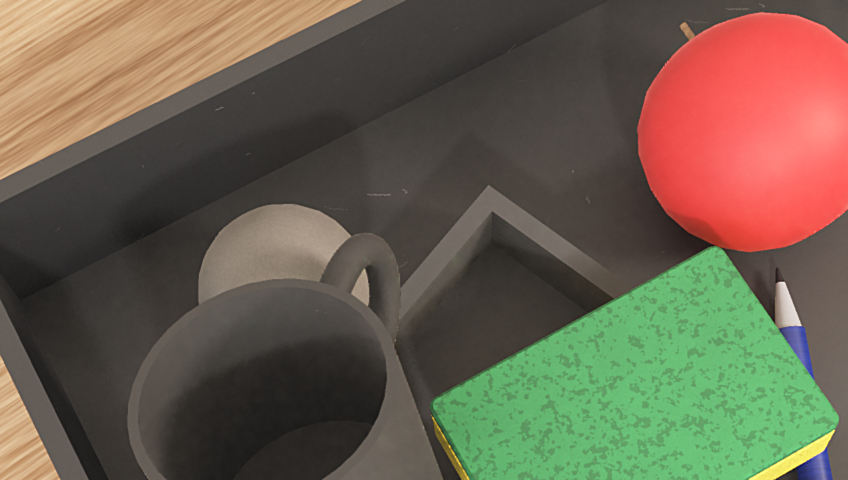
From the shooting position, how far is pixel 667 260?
58.1 centimetres

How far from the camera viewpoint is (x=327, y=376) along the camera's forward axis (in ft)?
1.657

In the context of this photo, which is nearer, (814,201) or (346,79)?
(814,201)

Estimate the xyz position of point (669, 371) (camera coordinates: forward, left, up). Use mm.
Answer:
(504, -74, -40)

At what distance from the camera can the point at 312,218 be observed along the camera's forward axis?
53.8cm

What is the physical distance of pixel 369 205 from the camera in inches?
23.31

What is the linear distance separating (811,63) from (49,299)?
271 mm

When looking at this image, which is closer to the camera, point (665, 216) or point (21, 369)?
point (21, 369)

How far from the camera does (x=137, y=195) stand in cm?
56.0

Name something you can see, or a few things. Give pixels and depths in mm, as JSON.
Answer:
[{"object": "sponge", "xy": [645, 392], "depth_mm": 502}]

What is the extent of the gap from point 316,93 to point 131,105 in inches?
3.41

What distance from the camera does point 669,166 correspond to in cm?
53.5

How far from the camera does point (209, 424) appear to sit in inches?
19.59

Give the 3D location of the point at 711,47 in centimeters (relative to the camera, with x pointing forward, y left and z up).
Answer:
(53.1, -9.2, 6.2)

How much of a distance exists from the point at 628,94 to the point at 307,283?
186mm

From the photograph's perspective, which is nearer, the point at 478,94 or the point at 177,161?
the point at 177,161

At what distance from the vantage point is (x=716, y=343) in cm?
50.7

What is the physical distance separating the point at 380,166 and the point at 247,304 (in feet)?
0.442
